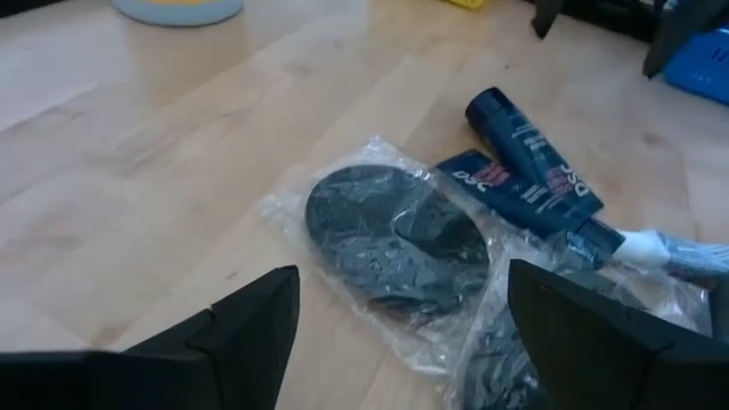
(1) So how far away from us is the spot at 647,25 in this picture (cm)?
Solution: About 41.8 centimeters.
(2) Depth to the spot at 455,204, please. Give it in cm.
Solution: About 19.9 centimeters.
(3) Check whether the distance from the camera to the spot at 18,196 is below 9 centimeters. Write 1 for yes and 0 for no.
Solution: 0
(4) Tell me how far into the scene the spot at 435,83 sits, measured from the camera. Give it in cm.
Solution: About 29.8 centimeters.
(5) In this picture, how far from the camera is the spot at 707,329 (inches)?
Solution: About 6.1 inches.
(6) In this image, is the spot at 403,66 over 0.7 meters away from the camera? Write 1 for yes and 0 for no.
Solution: 0
